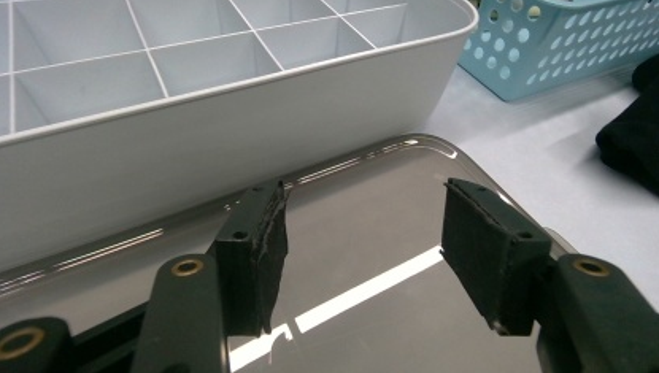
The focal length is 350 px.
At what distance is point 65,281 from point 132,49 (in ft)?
0.57

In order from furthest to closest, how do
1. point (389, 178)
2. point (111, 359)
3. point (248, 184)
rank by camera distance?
point (389, 178) → point (248, 184) → point (111, 359)

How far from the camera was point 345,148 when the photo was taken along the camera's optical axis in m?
0.22

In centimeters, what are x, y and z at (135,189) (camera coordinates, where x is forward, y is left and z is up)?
(15.7, 8.9, -0.1)

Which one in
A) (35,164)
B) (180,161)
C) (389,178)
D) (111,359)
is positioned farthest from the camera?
(389,178)

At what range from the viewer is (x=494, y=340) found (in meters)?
0.16

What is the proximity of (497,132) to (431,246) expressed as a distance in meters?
0.12

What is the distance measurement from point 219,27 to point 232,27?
0.125 feet

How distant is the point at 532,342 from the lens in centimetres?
16.2

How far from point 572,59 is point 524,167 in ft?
0.37

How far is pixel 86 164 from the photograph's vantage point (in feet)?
0.44

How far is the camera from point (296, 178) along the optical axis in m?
0.21

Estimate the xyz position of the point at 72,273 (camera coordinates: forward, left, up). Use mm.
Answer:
(164, 123, -42)

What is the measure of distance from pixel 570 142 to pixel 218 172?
0.25 m

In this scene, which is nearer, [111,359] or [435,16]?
[111,359]

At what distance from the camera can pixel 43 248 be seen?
0.16m

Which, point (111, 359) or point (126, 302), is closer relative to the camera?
point (111, 359)

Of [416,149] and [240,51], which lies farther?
[416,149]

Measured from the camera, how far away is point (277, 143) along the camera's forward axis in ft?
0.60

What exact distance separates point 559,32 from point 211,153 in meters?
0.24

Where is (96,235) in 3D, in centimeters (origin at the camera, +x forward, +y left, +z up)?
(16.8, 11.4, -2.4)

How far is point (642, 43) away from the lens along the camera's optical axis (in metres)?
0.31

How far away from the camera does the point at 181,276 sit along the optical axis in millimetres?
65
